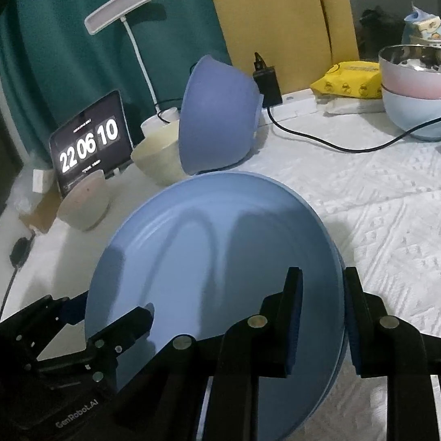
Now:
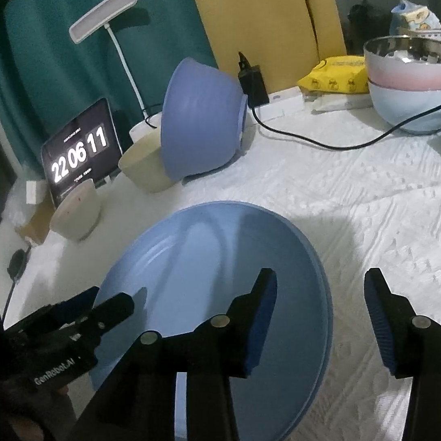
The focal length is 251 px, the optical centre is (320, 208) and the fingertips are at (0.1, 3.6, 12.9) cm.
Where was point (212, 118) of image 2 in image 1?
[229, 115]
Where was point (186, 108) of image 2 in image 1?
[205, 105]
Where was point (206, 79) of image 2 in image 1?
[225, 77]
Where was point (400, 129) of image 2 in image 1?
[410, 134]
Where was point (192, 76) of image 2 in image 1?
[212, 73]
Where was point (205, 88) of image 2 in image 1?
[224, 86]
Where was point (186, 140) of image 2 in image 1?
[204, 136]
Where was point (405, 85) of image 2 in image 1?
[417, 93]
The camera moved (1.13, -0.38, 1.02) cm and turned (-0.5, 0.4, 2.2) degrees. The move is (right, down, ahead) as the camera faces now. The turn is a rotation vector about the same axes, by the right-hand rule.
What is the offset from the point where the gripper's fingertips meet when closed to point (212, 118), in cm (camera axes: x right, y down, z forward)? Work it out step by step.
Match in image 1: (229, 115)
Lens distortion: too large to triangulate
Depth ≈ 23.9 cm
Right of the camera ≈ -11.6 cm
Down from the camera ≈ -9.7 cm
Offset = (right, down, depth) - fingertips = (-11.6, -9.7, 23.9) - (0.1, 3.6, 12.9) = (-11.7, -13.3, 11.0) cm
Between the fingers? no
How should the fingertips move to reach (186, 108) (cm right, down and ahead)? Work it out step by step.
Match in image 1: (205, 105)
Lens distortion: too large to triangulate
Depth ≈ 21.8 cm
Right of the camera ≈ -13.8 cm
Down from the camera ≈ -10.3 cm
Offset = (right, down, depth) - fingertips = (-13.8, -10.3, 21.8) - (0.1, 3.6, 12.9) = (-13.9, -13.9, 8.9) cm
Between the fingers? no
